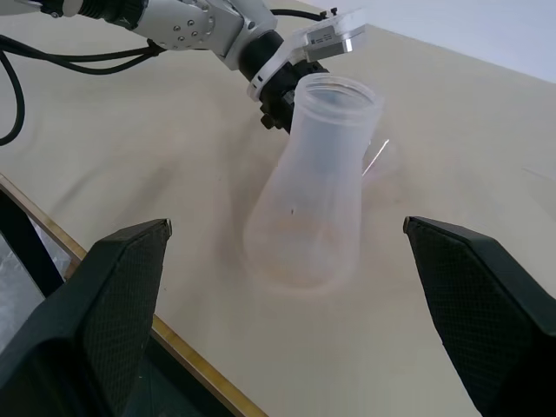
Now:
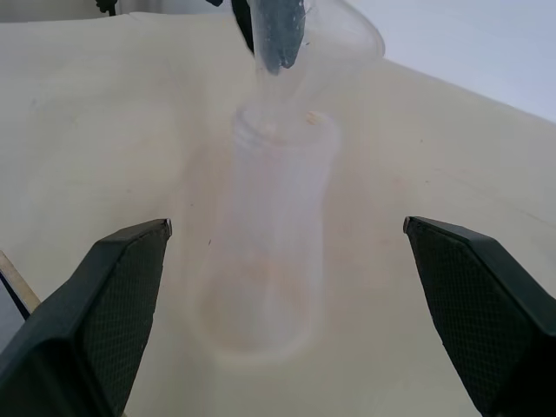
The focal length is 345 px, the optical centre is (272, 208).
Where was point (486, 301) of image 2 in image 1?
on the gripper
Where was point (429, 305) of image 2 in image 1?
on the gripper
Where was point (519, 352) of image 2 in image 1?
on the gripper
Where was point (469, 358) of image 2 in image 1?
on the gripper
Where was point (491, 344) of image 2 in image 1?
on the gripper
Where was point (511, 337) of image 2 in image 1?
on the gripper
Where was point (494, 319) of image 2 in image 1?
on the gripper
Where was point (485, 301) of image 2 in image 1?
on the gripper
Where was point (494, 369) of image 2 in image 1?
on the gripper
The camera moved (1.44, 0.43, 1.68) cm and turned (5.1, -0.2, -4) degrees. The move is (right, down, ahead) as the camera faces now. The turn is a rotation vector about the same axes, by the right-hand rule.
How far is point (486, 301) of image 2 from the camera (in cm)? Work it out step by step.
Same point in image 1: it moves with the camera, so can't triangulate
Estimated depth ≈ 6.6 cm
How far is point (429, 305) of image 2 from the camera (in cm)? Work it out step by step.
Same point in image 1: it moves with the camera, so can't triangulate
Estimated depth ≈ 8.9 cm
